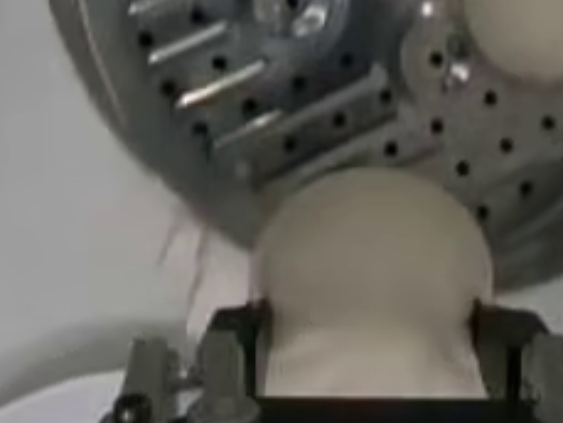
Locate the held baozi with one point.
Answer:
(370, 266)

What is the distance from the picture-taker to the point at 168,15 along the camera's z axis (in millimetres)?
352

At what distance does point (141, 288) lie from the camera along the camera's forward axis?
50.0 centimetres

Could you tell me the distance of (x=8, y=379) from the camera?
0.490 metres

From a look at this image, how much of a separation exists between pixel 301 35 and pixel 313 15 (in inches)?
0.42

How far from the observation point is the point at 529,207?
370 mm

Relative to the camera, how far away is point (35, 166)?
492mm

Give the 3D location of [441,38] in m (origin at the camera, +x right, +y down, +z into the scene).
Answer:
(0.075, -0.081, 0.369)

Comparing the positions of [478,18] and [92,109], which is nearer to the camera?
[478,18]

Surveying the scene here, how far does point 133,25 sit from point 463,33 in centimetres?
15.2

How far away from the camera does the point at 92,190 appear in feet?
1.628

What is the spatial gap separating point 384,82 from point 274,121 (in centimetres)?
5.4

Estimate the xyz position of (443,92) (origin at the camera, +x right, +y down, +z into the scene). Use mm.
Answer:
(76, -56, 369)

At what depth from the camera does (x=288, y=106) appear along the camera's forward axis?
1.184 ft

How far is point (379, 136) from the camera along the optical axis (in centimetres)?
36.6

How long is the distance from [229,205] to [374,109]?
8.1 centimetres
